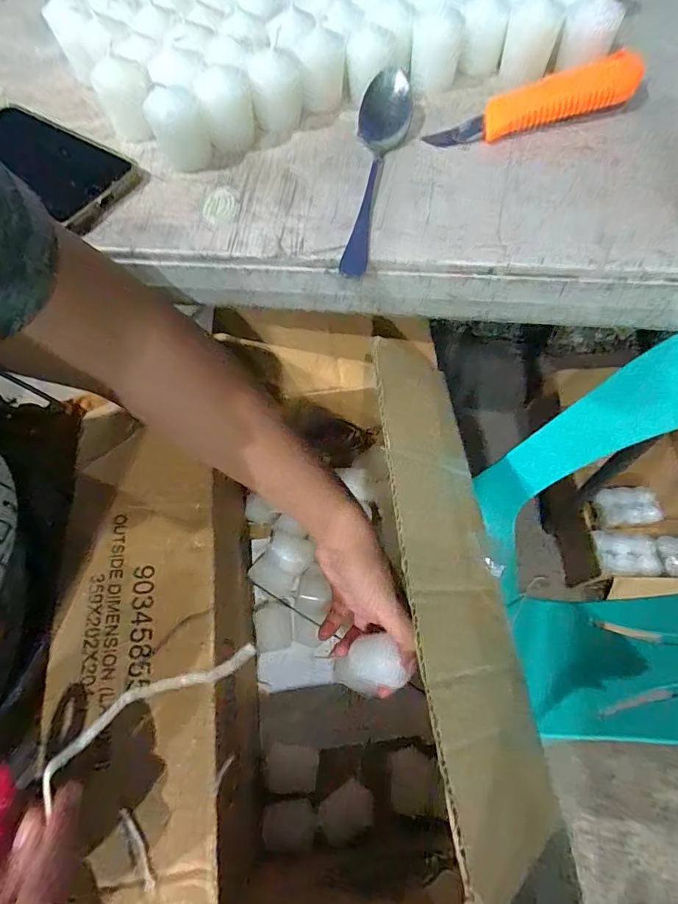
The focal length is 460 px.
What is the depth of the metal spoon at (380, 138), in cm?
31.7
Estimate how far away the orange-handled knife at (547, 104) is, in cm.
33.6
